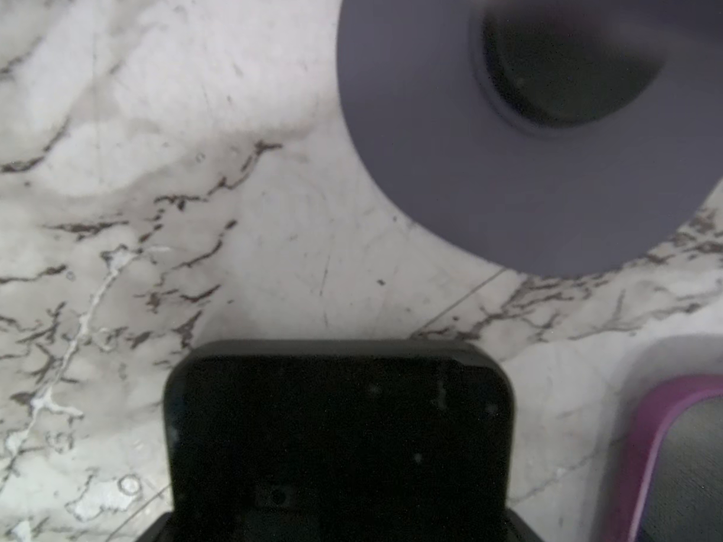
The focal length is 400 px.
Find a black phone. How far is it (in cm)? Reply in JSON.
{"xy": [337, 448], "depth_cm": 7.7}
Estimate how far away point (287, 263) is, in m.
0.077
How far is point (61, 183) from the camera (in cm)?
7.5
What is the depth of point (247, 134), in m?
0.073
